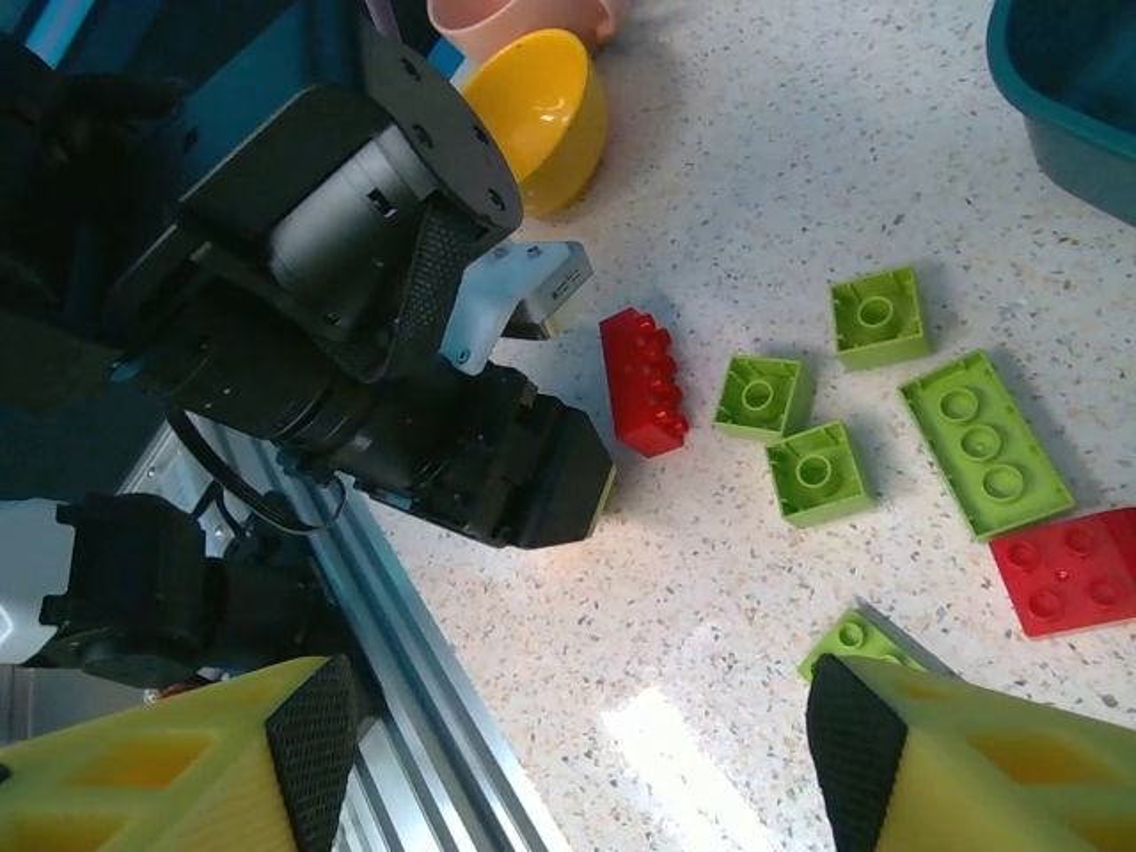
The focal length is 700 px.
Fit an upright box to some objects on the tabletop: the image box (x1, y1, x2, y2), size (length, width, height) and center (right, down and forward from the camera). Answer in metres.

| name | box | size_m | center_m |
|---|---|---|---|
| small green toy block | [767, 421, 873, 529] | [0.036, 0.032, 0.025] | [0.099, 0.021, 0.269] |
| small green toy block | [831, 266, 932, 371] | [0.036, 0.032, 0.023] | [0.125, -0.040, 0.275] |
| small green toy block | [714, 355, 815, 442] | [0.037, 0.035, 0.024] | [0.084, -0.009, 0.292] |

